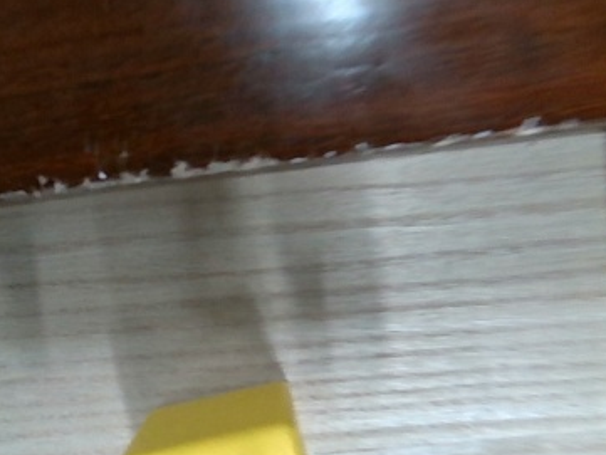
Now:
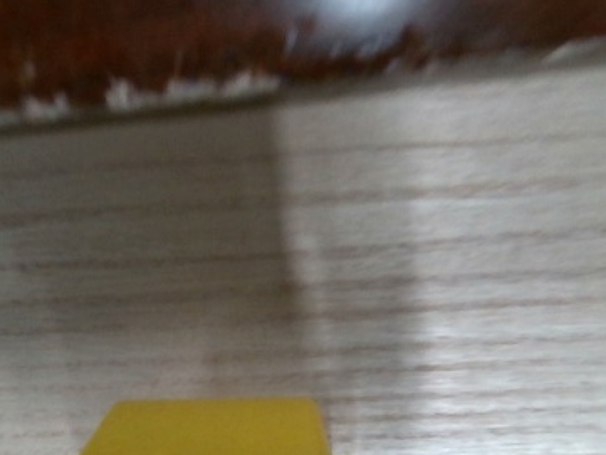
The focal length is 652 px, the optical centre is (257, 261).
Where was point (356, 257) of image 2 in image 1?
[328, 271]
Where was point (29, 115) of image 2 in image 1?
[123, 181]
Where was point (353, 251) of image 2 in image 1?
[325, 266]
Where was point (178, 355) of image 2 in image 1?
[192, 349]
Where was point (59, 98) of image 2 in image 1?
[143, 171]
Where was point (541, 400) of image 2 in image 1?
[470, 378]
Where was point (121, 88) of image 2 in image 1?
[181, 165]
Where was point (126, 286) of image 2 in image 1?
[151, 296]
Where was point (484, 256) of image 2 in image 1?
[424, 269]
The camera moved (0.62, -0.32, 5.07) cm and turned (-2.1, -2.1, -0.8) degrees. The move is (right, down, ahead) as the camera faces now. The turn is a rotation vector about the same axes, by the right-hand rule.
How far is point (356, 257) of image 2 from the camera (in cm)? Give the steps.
Match in image 1: (328, 271)
Lens distortion: small
Corrected for the turn = (328, 271) rotated by (2.1, 2.1, 0.8) degrees = (352, 248)
Disparity in y = 248 - 257 = -9 px, too small to triangulate
Estimated depth ≈ 16.4 cm
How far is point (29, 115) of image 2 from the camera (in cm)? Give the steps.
Match in image 1: (123, 181)
Lens distortion: small
Corrected for the turn = (123, 181) rotated by (2.1, 2.1, 0.8) degrees = (148, 156)
Disparity in x = 148 - 29 = 119 px
Pixels from centre = 148 - 257 = -109 px
Depth = (focal length * move right - pixels from centre * move ahead) / disparity = (652 * 0.62 - (-109) * 5.07) / 119 = (404.24 - (-552.63)) / 119 = 956.87 / 119 = 8.0 cm
